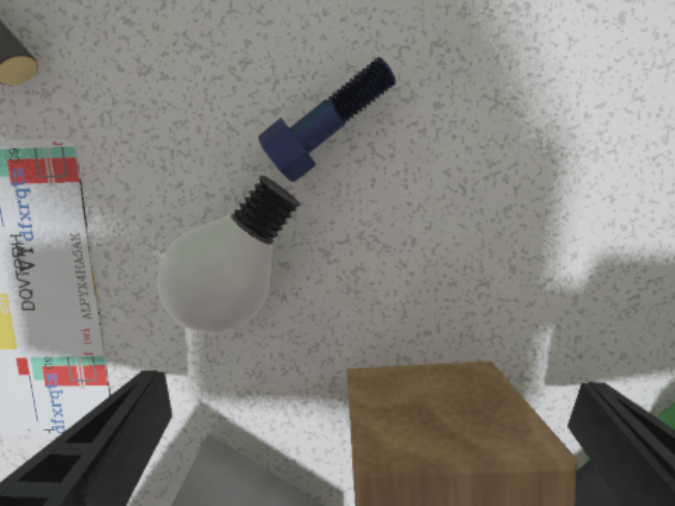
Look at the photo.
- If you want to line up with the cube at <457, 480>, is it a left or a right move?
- Easy: right.
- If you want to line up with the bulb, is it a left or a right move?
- Easy: left.
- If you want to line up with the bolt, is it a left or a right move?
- Easy: left.
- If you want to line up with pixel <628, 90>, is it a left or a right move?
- Easy: right.
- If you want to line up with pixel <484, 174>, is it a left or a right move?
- Easy: right.
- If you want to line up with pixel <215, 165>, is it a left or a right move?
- Easy: left.
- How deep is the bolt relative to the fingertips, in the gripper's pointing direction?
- 1.8 cm from the fingertips.
